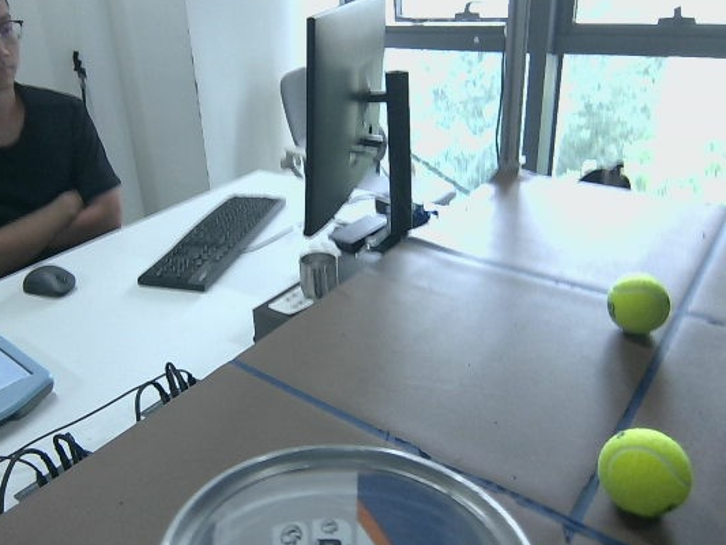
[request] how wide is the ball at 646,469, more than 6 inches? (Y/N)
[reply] N
